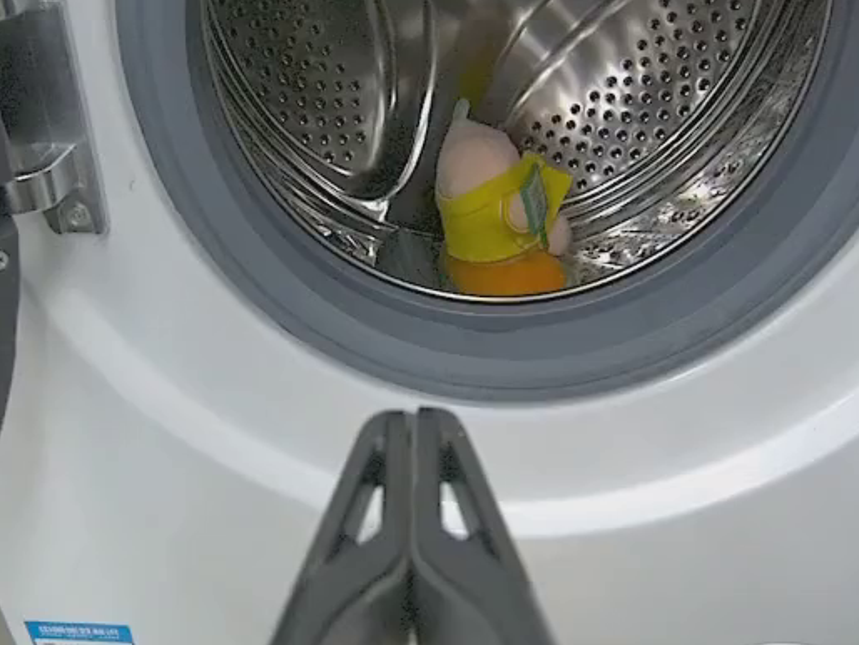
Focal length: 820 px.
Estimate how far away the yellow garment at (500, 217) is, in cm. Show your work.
Real size ≈ 10.4 cm
Opposite edges: (445, 243), (568, 186)
Apparent size = √((568 - 445)² + (243 - 186)²) = 136 px
Distance = focal length · real size / apparent size = 820 · 10.4 / 136 = 62.7 cm
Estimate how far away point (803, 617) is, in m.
0.501
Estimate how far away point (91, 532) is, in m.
0.475
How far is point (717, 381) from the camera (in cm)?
42.5
